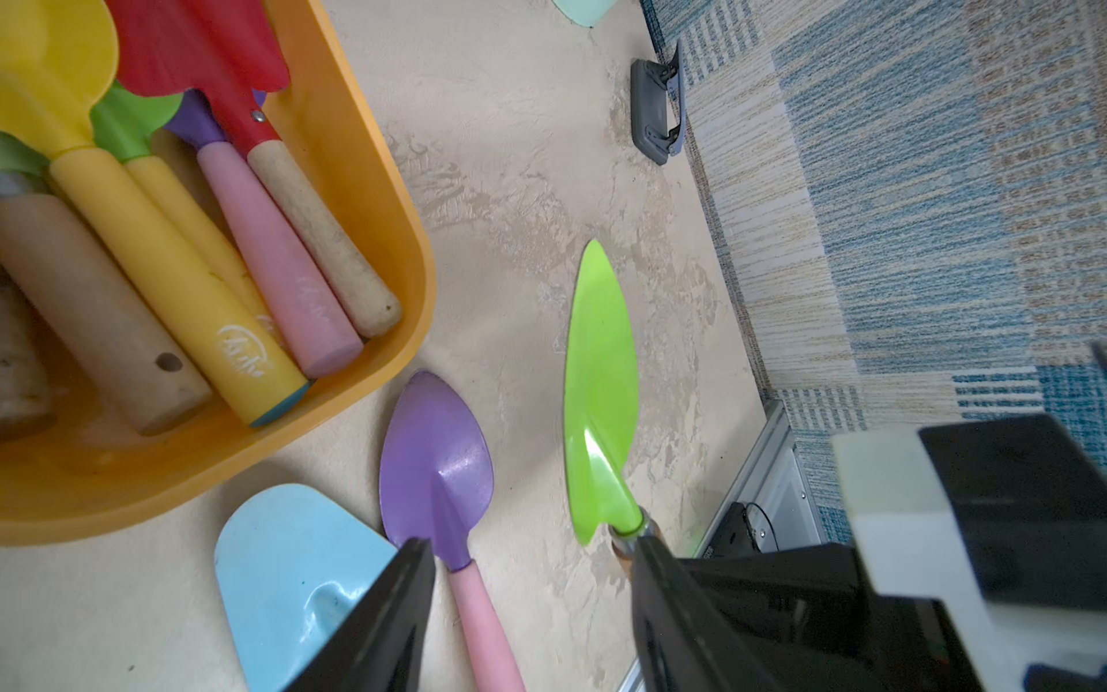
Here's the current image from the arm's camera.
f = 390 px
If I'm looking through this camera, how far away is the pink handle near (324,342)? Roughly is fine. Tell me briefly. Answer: Close to 155 mm.
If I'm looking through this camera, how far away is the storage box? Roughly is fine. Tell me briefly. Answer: Close to 136 mm.
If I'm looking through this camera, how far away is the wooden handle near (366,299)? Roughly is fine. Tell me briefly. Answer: Close to 170 mm.
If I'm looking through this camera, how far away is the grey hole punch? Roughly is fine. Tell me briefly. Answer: Close to 422 mm.
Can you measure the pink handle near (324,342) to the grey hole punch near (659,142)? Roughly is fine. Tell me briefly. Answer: About 399 mm.
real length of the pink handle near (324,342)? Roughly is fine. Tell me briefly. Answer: I'd put the pink handle near (324,342) at 103 mm.
